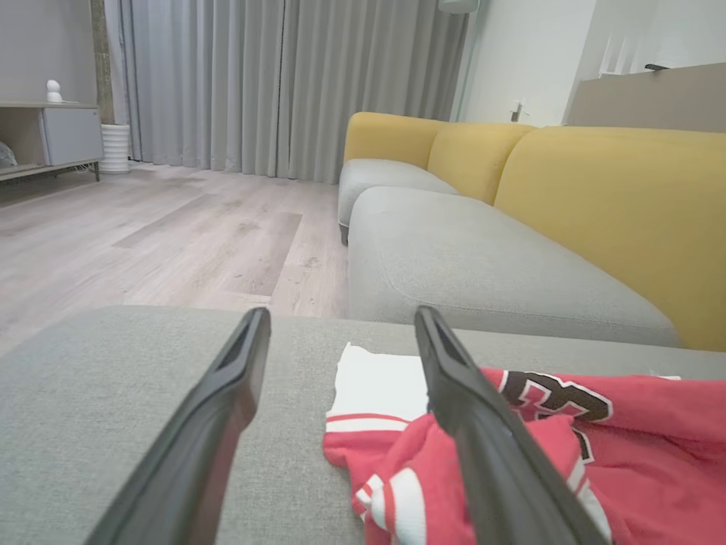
> how much further back is the point at column 552, row 229 compared to the point at column 32, row 449
Answer in feet. Round it.
3 ft
> how much further back is the point at column 170, row 71 compared to the point at column 286, row 373
Answer in feet. Round it.
9 ft
> What's the depth of the point at column 228, row 158 in this frame? Answer in feet. Round it.
11 ft
> what is distance of the point at column 540, row 121 to the camera
Answer in feet. Round it.
6 ft
> Checking: how far is the point at column 314, row 117 from my camera right now? Answer in feet. Round it.
11 ft
> Estimate the distance that separates the point at column 314, row 117 and the point at column 286, row 373. Answer in feet. Round it.
11 ft
